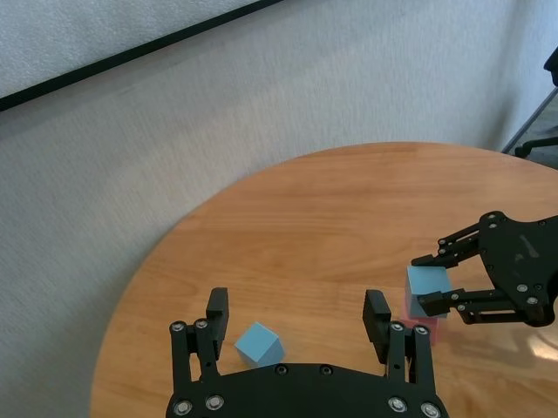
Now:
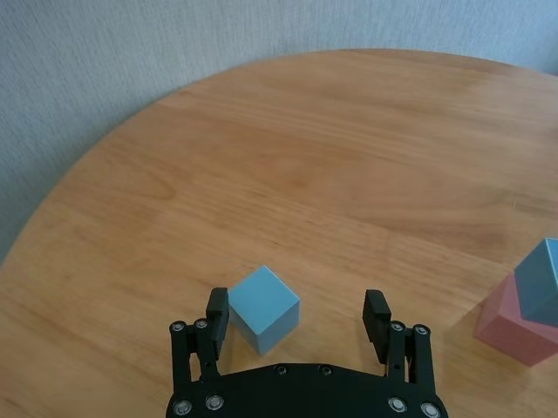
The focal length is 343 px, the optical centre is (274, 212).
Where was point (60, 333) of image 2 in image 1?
[142, 393]
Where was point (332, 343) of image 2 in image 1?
[307, 361]
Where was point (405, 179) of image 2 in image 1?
[346, 245]
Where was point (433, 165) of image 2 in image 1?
[364, 230]
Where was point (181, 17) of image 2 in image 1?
[181, 171]
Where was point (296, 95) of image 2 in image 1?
[268, 201]
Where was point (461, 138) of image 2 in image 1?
[382, 207]
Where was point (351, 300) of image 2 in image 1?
[316, 332]
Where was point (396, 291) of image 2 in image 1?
[344, 321]
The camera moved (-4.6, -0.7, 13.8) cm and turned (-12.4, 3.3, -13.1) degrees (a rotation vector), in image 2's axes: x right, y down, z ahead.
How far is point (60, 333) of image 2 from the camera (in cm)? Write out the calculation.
Match in image 1: (142, 393)
Lens distortion: small
Without the rotation = (142, 393) rotated by (12.4, -3.3, 13.1) degrees = (102, 277)
Disparity in y = 277 - 333 = -56 px
Pixels from centre = 277 - 212 = 65 px
Depth = (focal length * move down - pixels from centre * move ahead) / disparity = (343 * (-0.7) - 65 * 13.8) / (-56) = (-240.1 - 897) / (-56) = -1137.1 / (-56) = 20.3 cm
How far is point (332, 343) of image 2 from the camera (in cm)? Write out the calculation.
Match in image 1: (307, 361)
Lens distortion: small
Without the rotation = (307, 361) rotated by (12.4, -3.3, 13.1) degrees = (262, 281)
Disparity in x = 262 - 332 = -70 px
Pixels from centre = 262 - 274 = -12 px
Depth = (focal length * move right - pixels from centre * move ahead) / disparity = (343 * (-4.6) - (-12) * 13.8) / (-70) = (-1577.8 - (-165.6)) / (-70) = -1412.2 / (-70) = 20.2 cm
